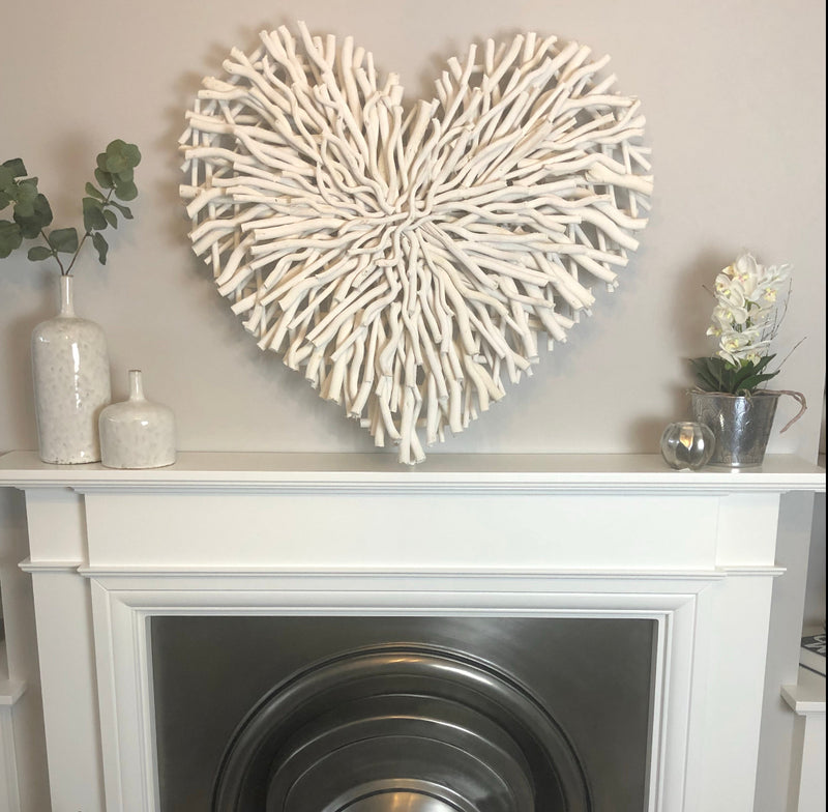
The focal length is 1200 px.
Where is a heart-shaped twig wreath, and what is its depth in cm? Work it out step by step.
Pixel: (413, 218)
Endpoints: (194, 222), (645, 209)
Size in the image = sqrt((645 - 194)^2 + (222 - 209)^2) = 451 px
Real size ≈ 78.6 cm
Depth = focal length * real size / size in the image = 1200 * 78.6 / 451 = 209.1 cm
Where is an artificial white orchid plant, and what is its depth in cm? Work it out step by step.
Pixel: (744, 325)
Endpoints: (726, 393), (761, 264)
Size in the image = sqrt((761 - 726)^2 + (393 - 264)^2) = 134 px
Real size ≈ 23.1 cm
Depth = focal length * real size / size in the image = 1200 * 23.1 / 134 = 206.9 cm
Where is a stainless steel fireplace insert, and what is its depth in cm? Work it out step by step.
Pixel: (403, 715)
Endpoints: (158, 715), (651, 711)
Size in the image = sqrt((651 - 158)^2 + (715 - 711)^2) = 493 px
Real size ≈ 92.8 cm
Depth = focal length * real size / size in the image = 1200 * 92.8 / 493 = 225.9 cm
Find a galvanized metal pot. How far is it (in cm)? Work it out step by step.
Pixel: (737, 425)
Endpoints: (707, 392), (764, 458)
Size in the image = sqrt((764 - 707)^2 + (458 - 392)^2) = 87 px
Real size ≈ 15.4 cm
Depth = focal length * real size / size in the image = 1200 * 15.4 / 87 = 212.4 cm
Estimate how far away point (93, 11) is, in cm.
211.6
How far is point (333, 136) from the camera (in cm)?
205.4
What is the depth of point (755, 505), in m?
2.155
